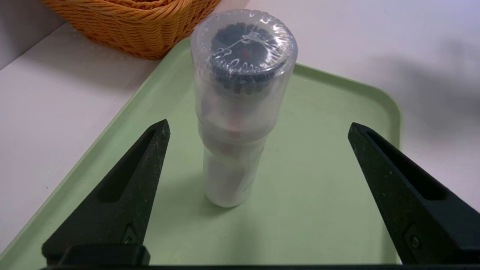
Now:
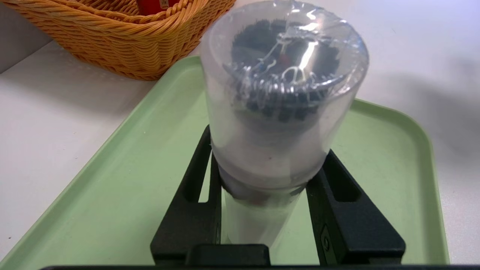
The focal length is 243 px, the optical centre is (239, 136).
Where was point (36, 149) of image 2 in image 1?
[60, 118]
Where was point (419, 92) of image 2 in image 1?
[400, 70]
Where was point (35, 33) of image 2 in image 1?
[50, 15]
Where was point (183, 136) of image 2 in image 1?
[184, 108]
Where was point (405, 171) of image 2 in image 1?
hidden
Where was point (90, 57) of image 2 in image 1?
[101, 38]
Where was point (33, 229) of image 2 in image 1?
[65, 180]
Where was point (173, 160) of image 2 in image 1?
[176, 128]
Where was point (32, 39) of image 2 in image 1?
[48, 21]
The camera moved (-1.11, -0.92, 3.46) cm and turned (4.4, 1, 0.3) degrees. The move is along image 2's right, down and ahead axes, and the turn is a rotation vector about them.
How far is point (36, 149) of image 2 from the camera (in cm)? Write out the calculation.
Match in image 1: (60, 118)
Lens distortion: small
With the camera's turn undone = (60, 118) rotated by (-4.4, -1, -0.3) degrees = (54, 138)
Disparity in x = 54 - 36 = 18 px
Pixels from centre = 54 - 239 = -185 px
Depth = (focal length * move right - pixels from centre * move ahead) / disparity = (243 * (-1.11) - (-185) * 3.46) / 18 = (-269.73 - (-640.1)) / 18 = 370.37 / 18 = 20.6 cm
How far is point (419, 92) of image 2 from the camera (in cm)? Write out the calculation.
Match in image 1: (400, 70)
Lens distortion: small
With the camera's turn undone = (400, 70) rotated by (-4.4, -1, -0.3) degrees = (391, 89)
Disparity in x = 391 - 419 = -28 px
Pixels from centre = 391 - 239 = 152 px
Depth = (focal length * move right - pixels from centre * move ahead) / disparity = (243 * (-1.11) - 152 * 3.46) / (-28) = (-269.73 - 525.92) / (-28) = -795.65 / (-28) = 28.4 cm
